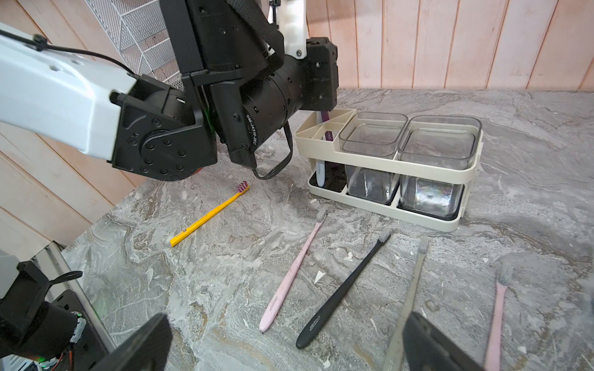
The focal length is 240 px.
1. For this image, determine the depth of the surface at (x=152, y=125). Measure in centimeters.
The camera is 18.6cm from the surface at (x=152, y=125).
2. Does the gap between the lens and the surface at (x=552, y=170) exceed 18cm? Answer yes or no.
Yes.
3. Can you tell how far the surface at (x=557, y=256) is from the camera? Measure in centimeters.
Somewhere near 27.7cm.
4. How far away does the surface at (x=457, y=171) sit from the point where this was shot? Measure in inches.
Looks like 10.5in.
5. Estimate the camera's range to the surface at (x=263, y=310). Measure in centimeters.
32.0cm.
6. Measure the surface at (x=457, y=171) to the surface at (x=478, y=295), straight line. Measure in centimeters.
They're about 13.0cm apart.
